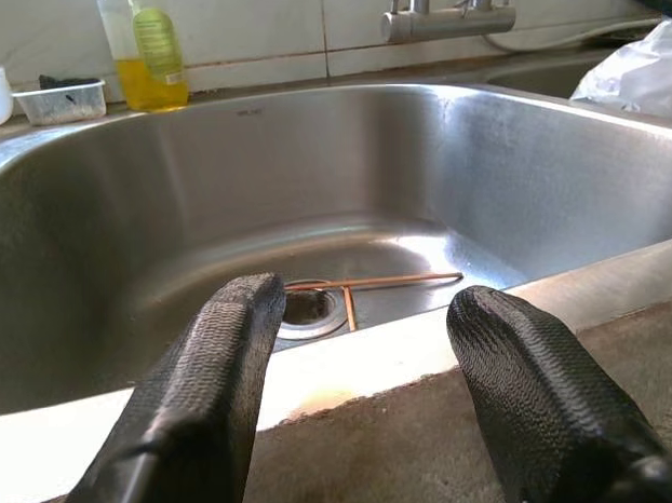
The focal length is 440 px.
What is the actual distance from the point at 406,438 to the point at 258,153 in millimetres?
479

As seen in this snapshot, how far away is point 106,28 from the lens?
0.441 metres

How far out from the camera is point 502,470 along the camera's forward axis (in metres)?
0.078

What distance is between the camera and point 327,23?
0.551 m

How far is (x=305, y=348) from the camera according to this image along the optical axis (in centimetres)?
11.0

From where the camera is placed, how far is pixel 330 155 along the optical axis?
1.799 feet

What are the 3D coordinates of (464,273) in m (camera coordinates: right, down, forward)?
(0.144, 0.025, 0.495)

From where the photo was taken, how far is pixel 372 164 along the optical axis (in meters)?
0.545

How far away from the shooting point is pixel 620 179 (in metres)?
0.310

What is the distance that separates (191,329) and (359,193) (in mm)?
504

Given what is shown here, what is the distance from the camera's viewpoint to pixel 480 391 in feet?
0.289

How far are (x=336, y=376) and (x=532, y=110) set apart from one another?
0.366m

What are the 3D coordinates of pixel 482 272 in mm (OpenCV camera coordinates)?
(157, 23, 470)

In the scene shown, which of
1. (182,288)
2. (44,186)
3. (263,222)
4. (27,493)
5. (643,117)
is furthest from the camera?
(263,222)

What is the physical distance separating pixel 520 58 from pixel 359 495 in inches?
26.29

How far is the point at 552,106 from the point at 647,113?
0.072 meters

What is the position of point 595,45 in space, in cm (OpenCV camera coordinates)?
(38.9, -30.9, 65.3)

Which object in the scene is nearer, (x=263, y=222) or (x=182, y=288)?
(x=182, y=288)

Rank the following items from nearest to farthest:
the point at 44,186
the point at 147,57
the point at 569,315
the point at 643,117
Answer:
the point at 569,315, the point at 643,117, the point at 44,186, the point at 147,57

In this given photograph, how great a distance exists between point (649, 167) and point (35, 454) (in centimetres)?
35.0

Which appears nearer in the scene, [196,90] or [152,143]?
[152,143]

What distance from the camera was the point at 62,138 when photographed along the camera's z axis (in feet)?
1.288

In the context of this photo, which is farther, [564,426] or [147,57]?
[147,57]
